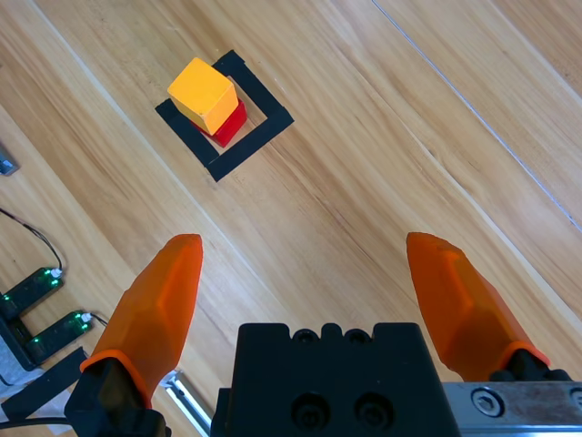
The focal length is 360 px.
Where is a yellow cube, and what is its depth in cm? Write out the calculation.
Pixel: (203, 95)
Edge pixels: (179, 75), (229, 116)
Apparent size = √((229 − 179)² + (116 − 75)²) = 65 px
Physical size ≈ 5.2 cm
Depth = focal length × physical size / apparent size = 360 × 5.2 / 65 = 28.8 cm
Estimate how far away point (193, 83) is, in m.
0.286
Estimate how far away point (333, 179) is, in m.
0.364
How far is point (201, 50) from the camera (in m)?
0.374
